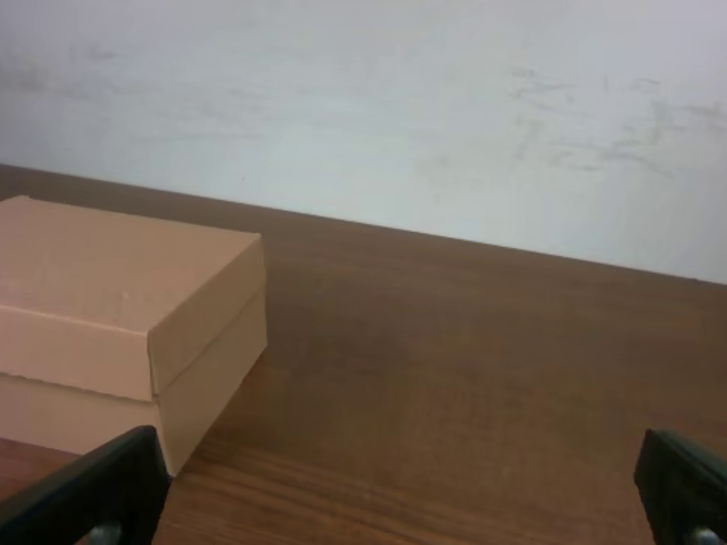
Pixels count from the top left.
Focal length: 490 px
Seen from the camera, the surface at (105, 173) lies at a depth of 736 mm.
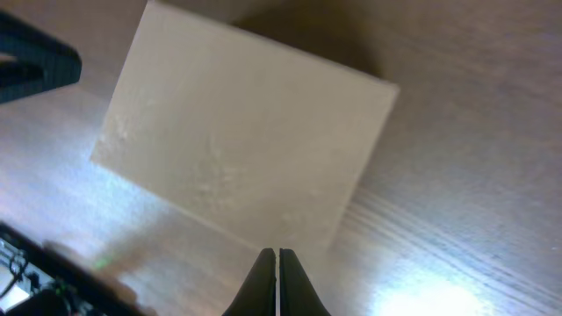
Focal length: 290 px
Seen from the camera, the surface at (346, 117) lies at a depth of 191 mm.
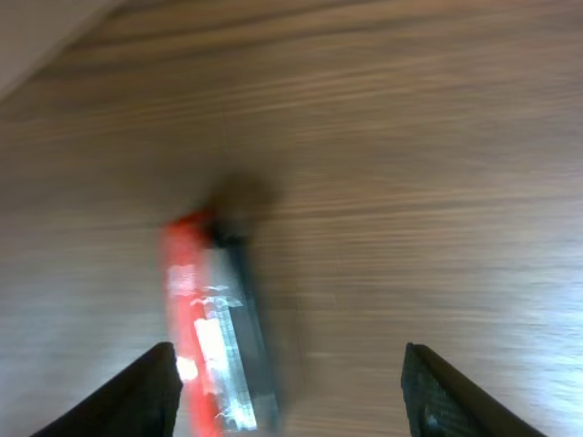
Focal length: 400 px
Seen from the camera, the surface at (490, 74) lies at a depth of 139 mm.
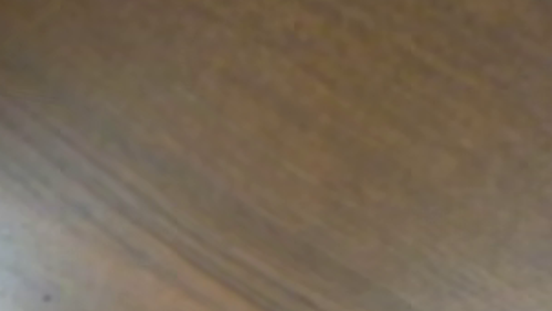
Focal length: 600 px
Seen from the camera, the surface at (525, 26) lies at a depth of 206 mm.
